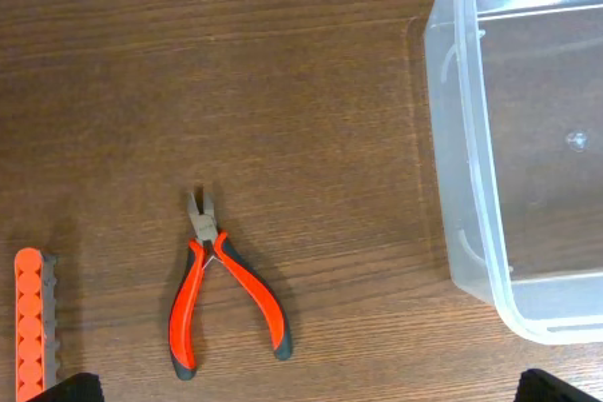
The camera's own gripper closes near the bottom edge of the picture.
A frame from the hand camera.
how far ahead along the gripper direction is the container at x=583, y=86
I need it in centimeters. 20.6 centimeters
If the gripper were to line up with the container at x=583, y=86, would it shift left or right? Right
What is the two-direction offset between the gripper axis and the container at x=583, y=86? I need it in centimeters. 16.5 centimeters right, then 4.2 centimeters up
